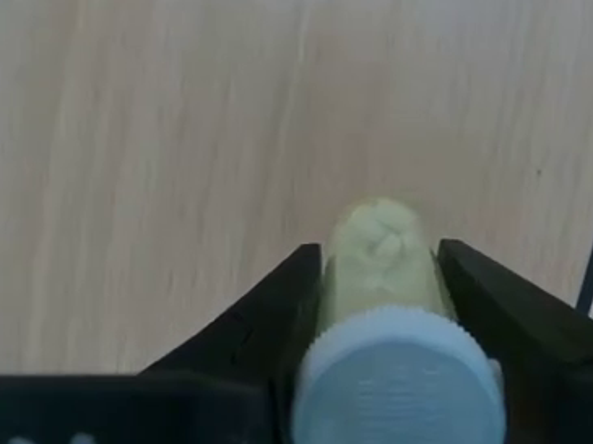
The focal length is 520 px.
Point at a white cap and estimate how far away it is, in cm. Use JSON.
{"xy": [398, 405], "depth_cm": 6.1}
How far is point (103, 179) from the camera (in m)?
0.113
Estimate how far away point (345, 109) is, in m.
0.116
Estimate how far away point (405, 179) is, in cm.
12.1
